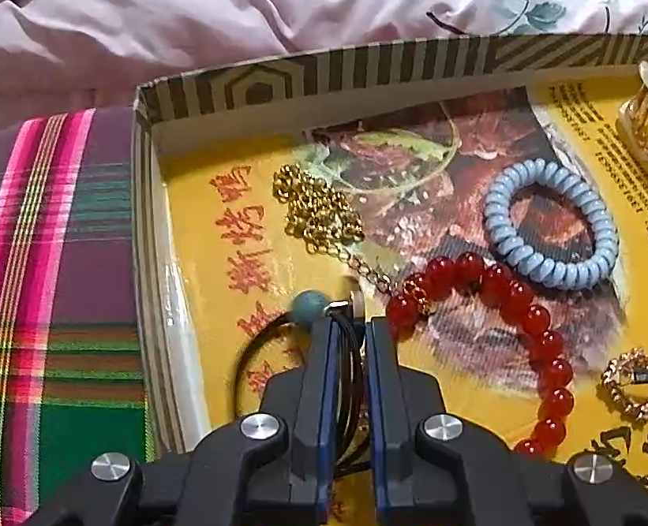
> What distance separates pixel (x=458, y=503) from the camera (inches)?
2.7 in
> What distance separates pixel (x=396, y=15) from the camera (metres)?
0.344 m
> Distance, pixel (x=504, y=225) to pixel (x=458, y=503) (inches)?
4.4 in
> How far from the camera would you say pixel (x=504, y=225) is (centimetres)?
15.8 cm
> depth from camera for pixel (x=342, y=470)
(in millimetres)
125 mm
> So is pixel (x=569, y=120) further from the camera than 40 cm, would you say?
no
